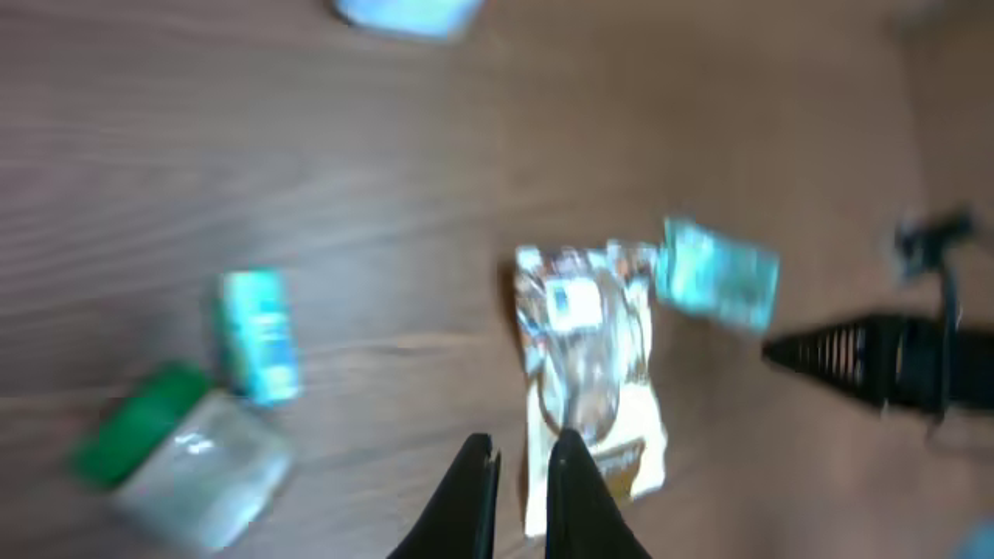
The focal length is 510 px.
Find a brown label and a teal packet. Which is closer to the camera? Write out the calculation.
Brown label: at (618, 460), depth ≈ 42.7 cm
Teal packet: at (253, 300), depth ≈ 27.6 cm
Comparison: 27.6 < 42.7
Closer to the camera: teal packet
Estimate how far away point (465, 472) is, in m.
0.076
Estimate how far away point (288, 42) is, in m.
0.353
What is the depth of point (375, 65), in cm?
38.3
